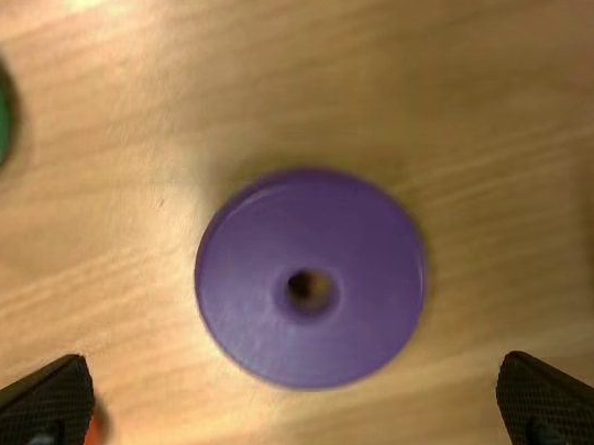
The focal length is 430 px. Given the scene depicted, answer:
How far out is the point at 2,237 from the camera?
0.156 metres

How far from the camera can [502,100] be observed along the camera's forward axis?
0.460 ft

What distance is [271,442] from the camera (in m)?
0.175

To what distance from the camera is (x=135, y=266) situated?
15.8 cm

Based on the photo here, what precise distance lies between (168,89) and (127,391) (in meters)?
0.119

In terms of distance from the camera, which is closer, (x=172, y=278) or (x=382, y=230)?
(x=382, y=230)

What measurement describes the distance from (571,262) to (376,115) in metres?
0.087

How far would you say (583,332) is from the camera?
159 millimetres

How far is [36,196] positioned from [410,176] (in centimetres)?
13.2

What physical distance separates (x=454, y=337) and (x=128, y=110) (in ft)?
0.467

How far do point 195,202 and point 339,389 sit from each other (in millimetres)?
91

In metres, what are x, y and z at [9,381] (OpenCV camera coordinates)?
(-0.118, 0.065, 0.171)

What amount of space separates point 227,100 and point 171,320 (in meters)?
0.084

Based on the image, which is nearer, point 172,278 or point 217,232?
point 217,232

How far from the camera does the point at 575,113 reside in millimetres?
140

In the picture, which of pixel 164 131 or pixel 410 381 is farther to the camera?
pixel 410 381

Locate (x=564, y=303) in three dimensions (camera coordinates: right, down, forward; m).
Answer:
(0.098, 0.030, 0.156)

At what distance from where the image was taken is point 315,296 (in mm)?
144

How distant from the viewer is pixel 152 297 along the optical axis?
161mm

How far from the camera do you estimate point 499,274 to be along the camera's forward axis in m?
0.154

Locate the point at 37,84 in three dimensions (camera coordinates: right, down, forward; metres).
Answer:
(-0.087, -0.047, 0.143)
